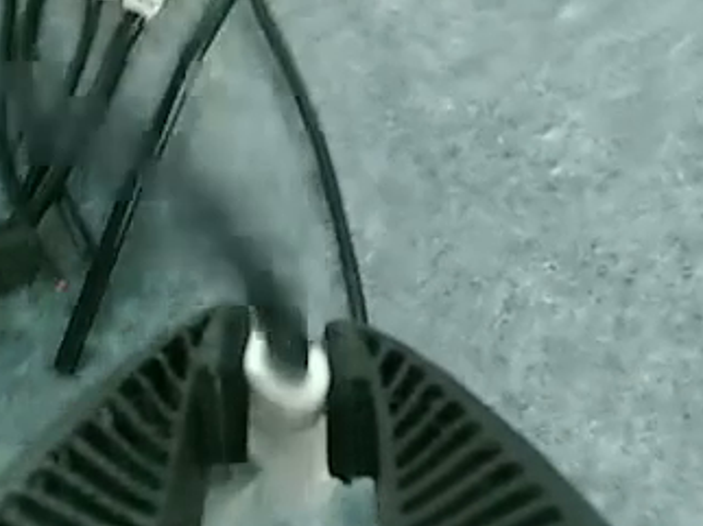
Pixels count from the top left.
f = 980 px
The z-distance from the camera to pixel column 450, row 199 is 217mm.
The distance from the camera to pixel column 223, row 44 is 234mm.
Along the camera's viewing axis, pixel column 204, row 435 is 115mm out.
The depth at pixel column 398, row 387 is 116mm.
Pixel column 289, row 140 lies at roughly 227mm from the camera.
From the viewpoint of this photo, pixel column 273, row 254 is 223mm away.
